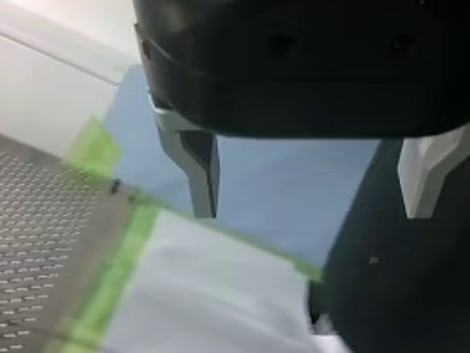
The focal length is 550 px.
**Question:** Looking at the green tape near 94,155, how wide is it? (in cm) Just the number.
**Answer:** 7

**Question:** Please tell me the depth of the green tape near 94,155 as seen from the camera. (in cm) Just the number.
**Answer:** 89

